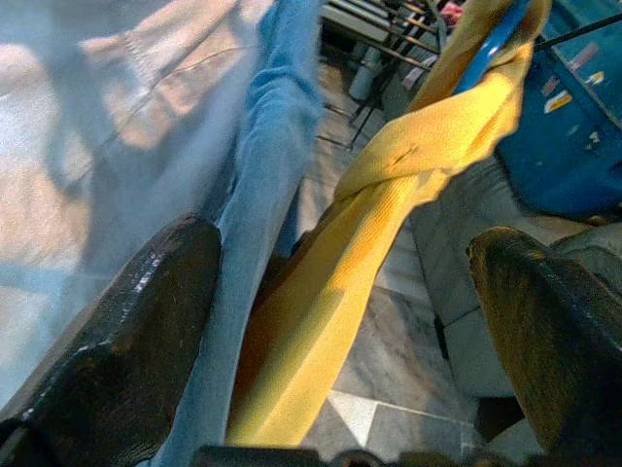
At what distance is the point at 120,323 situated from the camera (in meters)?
0.059

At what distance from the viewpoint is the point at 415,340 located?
38.36 inches

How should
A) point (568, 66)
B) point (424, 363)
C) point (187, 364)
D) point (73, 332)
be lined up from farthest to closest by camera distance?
1. point (424, 363)
2. point (568, 66)
3. point (187, 364)
4. point (73, 332)

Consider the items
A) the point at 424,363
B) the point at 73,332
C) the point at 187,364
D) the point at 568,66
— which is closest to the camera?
the point at 73,332

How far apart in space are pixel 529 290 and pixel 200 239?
6.8 cm

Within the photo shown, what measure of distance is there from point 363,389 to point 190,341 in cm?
85.7

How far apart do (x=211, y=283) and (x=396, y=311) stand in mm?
961

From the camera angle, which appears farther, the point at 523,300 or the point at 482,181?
the point at 482,181

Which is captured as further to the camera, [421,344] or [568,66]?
[421,344]

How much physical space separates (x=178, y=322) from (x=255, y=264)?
0.034 metres

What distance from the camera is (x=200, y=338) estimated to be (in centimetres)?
8.8

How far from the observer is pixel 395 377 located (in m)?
0.900

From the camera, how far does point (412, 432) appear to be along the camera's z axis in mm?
845

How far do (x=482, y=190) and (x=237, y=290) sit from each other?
826 mm

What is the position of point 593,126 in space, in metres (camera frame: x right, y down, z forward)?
(0.443, -0.157, 0.617)

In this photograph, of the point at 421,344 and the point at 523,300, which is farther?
the point at 421,344

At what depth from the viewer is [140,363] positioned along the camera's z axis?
6.1cm

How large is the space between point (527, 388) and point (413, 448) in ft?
2.867

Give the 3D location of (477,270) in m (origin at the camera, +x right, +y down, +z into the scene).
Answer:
(0.043, 0.011, 0.102)

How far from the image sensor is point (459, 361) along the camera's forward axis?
2.857 feet

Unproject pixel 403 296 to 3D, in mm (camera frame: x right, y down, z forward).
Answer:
(246, 180, 1037)

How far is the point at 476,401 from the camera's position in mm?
859

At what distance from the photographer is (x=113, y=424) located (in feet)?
0.201
